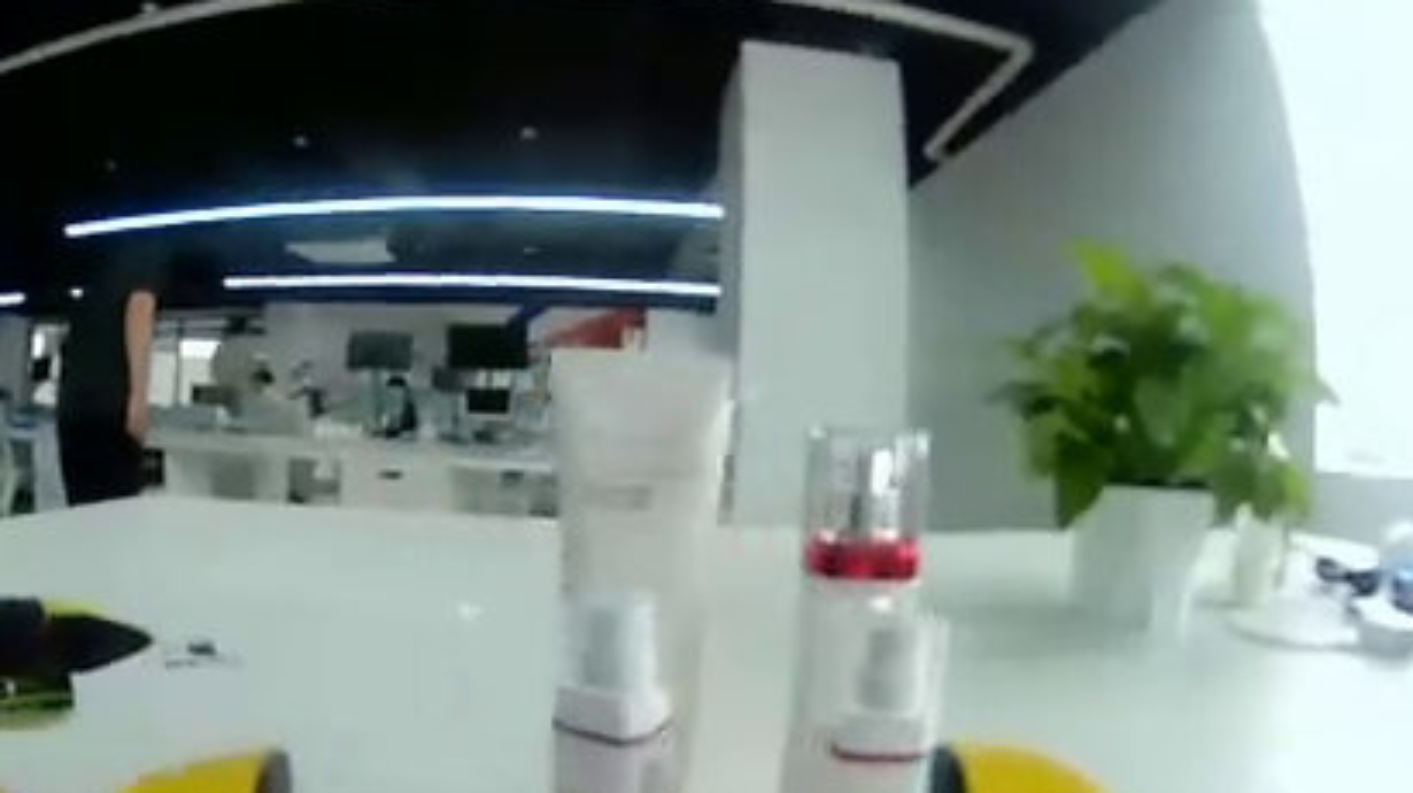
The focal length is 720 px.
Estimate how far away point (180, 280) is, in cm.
491.7
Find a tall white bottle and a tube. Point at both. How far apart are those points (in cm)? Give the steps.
Tall white bottle: pixel (611, 711), depth ≈ 18.0 cm
Tube: pixel (642, 418), depth ≈ 23.5 cm
Difference in the image plane ≈ 7.9 cm
Depth difference = 23.5 − 18.0 = 5.5 cm
Total distance = √(difference in the image plane² + depth difference²) = √(7.9² + 5.5²) = 9.6 cm
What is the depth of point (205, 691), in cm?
37.2
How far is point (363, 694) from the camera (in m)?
0.406
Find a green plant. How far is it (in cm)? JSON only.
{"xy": [1170, 377], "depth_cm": 47.8}
